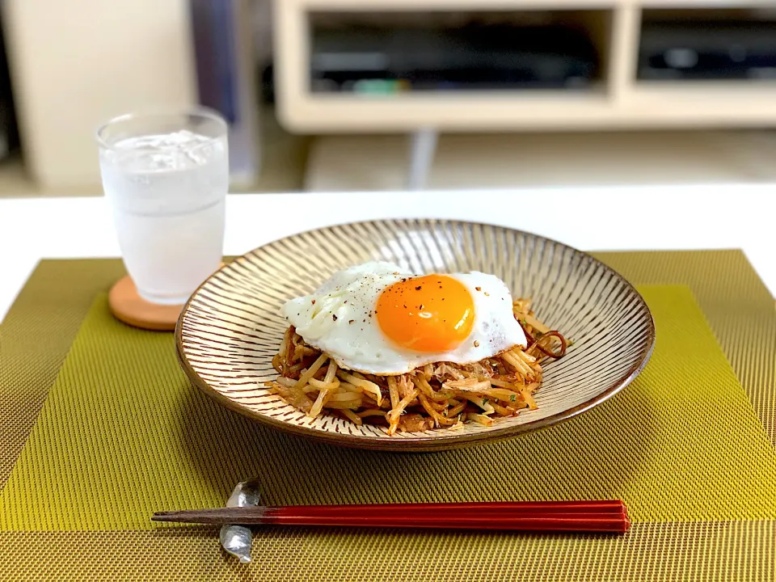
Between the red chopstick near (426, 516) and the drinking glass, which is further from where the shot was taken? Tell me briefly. The drinking glass is more distant.
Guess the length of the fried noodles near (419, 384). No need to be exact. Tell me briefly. About 155 mm, I think.
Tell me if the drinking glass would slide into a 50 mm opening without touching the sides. No
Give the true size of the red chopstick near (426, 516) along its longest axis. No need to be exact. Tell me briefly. I'd say 227 mm.
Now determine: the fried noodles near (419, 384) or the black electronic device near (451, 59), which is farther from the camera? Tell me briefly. The black electronic device is the more distant one.
